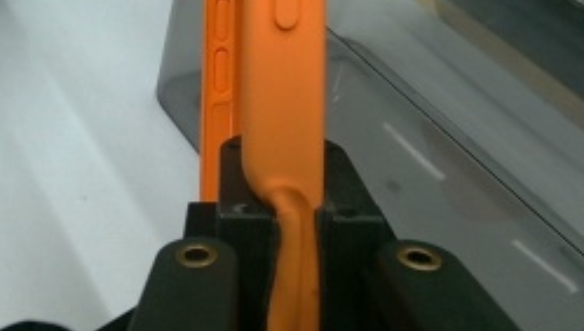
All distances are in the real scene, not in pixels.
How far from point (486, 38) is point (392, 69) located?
0.060 m

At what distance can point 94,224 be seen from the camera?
0.641 ft

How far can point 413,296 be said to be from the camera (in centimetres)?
6.6

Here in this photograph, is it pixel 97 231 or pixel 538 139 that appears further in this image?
pixel 538 139

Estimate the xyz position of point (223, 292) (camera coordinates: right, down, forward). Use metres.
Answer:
(-0.009, 0.016, 0.064)

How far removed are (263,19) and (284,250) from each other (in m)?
0.034

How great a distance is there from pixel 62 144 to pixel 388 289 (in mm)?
186

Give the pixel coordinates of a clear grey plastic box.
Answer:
(479, 125)

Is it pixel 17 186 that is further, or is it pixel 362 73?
pixel 362 73

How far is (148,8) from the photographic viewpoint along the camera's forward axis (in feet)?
0.999

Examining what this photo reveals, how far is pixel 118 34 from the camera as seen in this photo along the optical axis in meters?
0.278

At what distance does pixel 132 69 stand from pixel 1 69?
6.5 cm

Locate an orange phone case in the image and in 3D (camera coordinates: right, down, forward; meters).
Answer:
(275, 55), at (-0.003, -0.016, 0.075)

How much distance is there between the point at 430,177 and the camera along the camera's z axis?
11.28 inches

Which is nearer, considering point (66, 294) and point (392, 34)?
point (66, 294)

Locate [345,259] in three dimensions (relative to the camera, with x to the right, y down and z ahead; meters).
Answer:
(0.008, 0.014, 0.078)

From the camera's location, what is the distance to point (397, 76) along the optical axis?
345mm

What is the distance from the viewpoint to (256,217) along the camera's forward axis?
76 millimetres

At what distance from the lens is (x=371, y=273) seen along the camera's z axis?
0.074m
